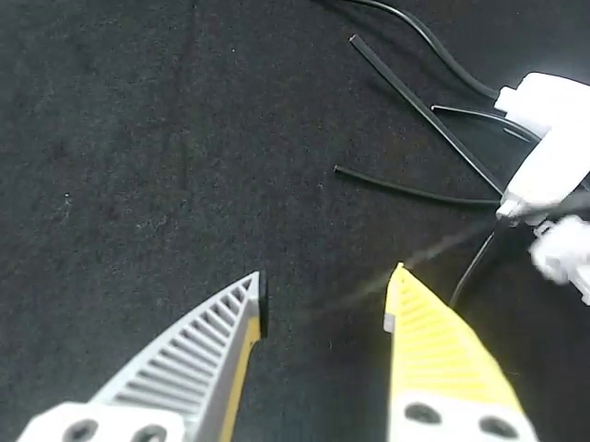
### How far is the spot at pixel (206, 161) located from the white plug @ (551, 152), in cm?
15.0 centimetres

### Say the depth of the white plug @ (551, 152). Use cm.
16.9 centimetres

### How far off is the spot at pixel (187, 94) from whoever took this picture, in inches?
8.6 inches

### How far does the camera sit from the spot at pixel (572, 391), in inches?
6.8 inches

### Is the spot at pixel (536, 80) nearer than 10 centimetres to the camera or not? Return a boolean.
false

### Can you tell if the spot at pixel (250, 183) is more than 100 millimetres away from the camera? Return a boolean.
true

